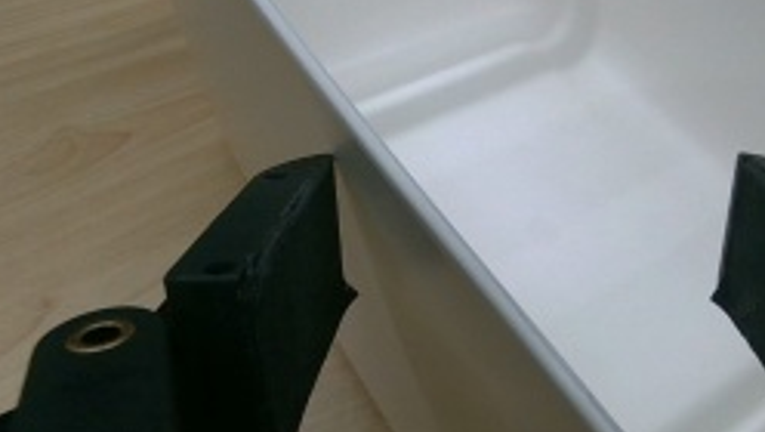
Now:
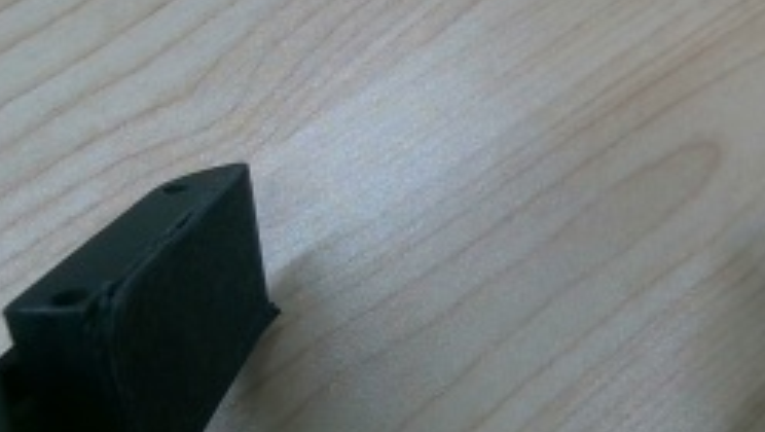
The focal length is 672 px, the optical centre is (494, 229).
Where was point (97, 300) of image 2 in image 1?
on the gripper
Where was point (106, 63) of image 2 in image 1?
out of view
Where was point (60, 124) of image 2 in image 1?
out of view
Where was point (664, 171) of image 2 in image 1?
out of view
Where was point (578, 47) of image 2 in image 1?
out of view
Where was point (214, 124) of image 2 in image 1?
out of view
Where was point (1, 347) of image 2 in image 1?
on the gripper
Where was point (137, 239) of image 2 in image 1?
on the gripper
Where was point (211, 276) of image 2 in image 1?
on the gripper
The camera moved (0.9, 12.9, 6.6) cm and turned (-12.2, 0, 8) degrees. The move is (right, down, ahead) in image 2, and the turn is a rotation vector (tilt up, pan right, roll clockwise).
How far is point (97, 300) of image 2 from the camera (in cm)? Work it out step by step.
In image 1: it moves with the camera, so can't triangulate
Depth ≈ 5.8 cm
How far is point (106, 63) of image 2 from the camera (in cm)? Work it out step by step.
In image 1: out of view, so can't triangulate
Depth ≈ 12.0 cm
